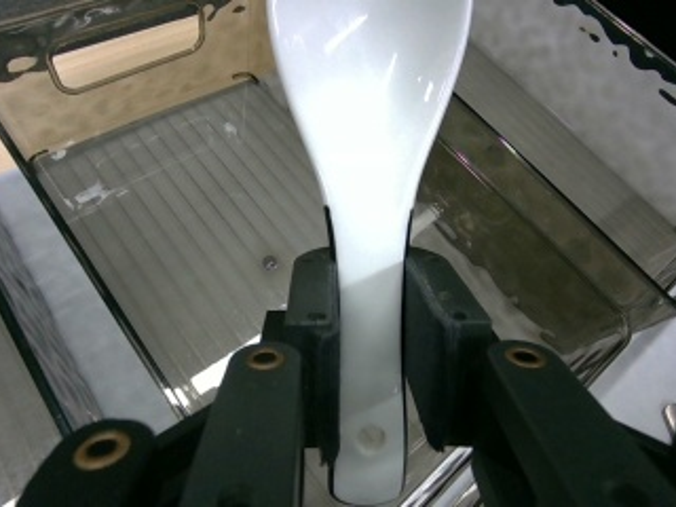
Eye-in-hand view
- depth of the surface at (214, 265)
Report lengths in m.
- Along the camera's viewing axis, the surface at (214, 265) is 0.239 meters out.
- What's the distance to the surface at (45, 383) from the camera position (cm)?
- Measured from the camera, the surface at (45, 383) is 13.0 centimeters away.
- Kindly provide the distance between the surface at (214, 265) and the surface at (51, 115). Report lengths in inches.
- The actual distance between the surface at (214, 265) and the surface at (51, 115) is close to 4.6 inches.
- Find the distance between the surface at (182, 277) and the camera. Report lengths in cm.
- The distance between the lens and the surface at (182, 277) is 23.3 centimeters.
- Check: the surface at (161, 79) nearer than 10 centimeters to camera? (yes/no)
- no
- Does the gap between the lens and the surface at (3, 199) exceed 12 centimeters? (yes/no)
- yes
